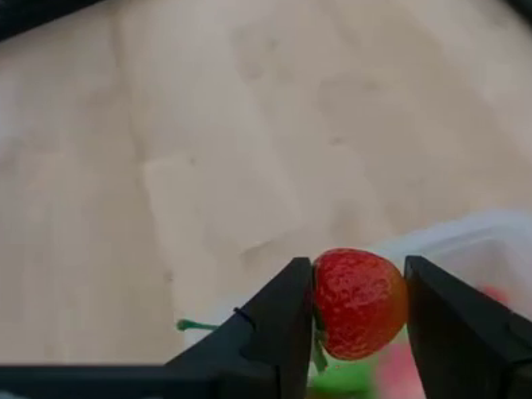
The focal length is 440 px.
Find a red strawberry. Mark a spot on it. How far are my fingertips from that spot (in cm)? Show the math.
Where the fingertips would meet: at (358, 274), depth ≈ 10.9 cm
Red strawberry: at (360, 293), depth ≈ 9.6 cm
Forward = object depth − fingertip depth = 9.6 − 10.9 = -1.3 cm
Right of the fingertips ≈ -0.1 cm
Down from the fingertips ≈ 0.2 cm
Distance = √(forward² + right² + down²) = √((-1.3)² + (-0.1)² + 0.2²) = 1.3 cm
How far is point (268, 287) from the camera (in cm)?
8.5
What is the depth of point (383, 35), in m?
0.338
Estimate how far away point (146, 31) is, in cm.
38.7
